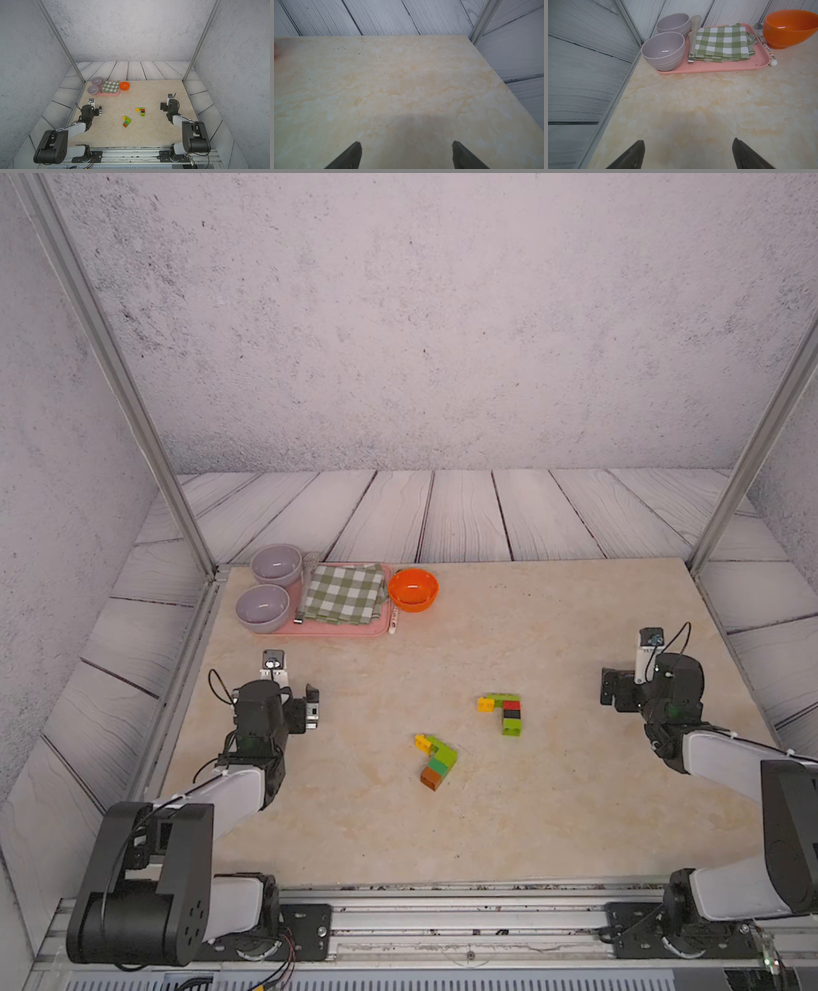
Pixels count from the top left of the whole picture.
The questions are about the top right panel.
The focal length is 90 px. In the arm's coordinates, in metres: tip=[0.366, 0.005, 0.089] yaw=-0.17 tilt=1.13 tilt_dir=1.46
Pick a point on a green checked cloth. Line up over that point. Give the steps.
Green checked cloth: pixel (721, 40)
Going straight down, the gripper lands at: (692, 152)
Error right in the picture ≈ 0.103 m
Error up in the picture ≈ 0.262 m
Picture right, in the arm's axes = (cos(yaw), sin(yaw)) = (cos(-0.17), sin(-0.17)) = (0.986, -0.169)
Picture up, in the arm's axes = (-sin(yaw), cos(yaw)) = (0.169, 0.986)
Move = error right * picture right + error up * picture up = 0.103 * (0.986, -0.169) + 0.262 * (0.169, 0.986) = (0.146, 0.241) m
New position = tip + move = (0.366, 0.005) + (0.146, 0.241) = (0.512, 0.246) m
Length of the move = sqrt(0.146^2 + 0.241^2) = 0.282 m
Lined up to begin with (within 0.02 m)? 0.282 >= 0.02, so no
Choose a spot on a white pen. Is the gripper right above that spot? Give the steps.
White pen: pixel (771, 56)
Going straight down, the gripper lands at: (692, 152)
Error right in the picture ≈ 0.207 m
Error up in the picture ≈ 0.187 m
Picture right, in the arm's axes = (cos(yaw), sin(yaw)) = (cos(-0.17), sin(-0.17)) = (0.986, -0.169)
Picture up, in the arm's axes = (-sin(yaw), cos(yaw)) = (0.169, 0.986)
Move = error right * picture right + error up * picture up = 0.207 * (0.986, -0.169) + 0.187 * (0.169, 0.986) = (0.236, 0.149) m
New position = tip + move = (0.366, 0.005) + (0.236, 0.149) = (0.602, 0.154) m
Length of the move = sqrt(0.236^2 + 0.149^2) = 0.279 m
Lined up (within 0.02 m)? 0.279 >= 0.02, so no
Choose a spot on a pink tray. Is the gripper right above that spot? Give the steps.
Pink tray: pixel (716, 68)
Going straight down, the gripper lands at: (692, 152)
Error right in the picture ≈ 0.071 m
Error up in the picture ≈ 0.173 m
Picture right, in the arm's axes = (cos(yaw), sin(yaw)) = (cos(-0.17), sin(-0.17)) = (0.986, -0.169)
Picture up, in the arm's axes = (-sin(yaw), cos(yaw)) = (0.169, 0.986)
Move = error right * picture right + error up * picture up = 0.071 * (0.986, -0.169) + 0.173 * (0.169, 0.986) = (0.099, 0.159) m
New position = tip + move = (0.366, 0.005) + (0.099, 0.159) = (0.465, 0.164) m
Length of the move = sqrt(0.099^2 + 0.159^2) = 0.187 m
Lined up (within 0.02 m)? 0.187 >= 0.02, so no
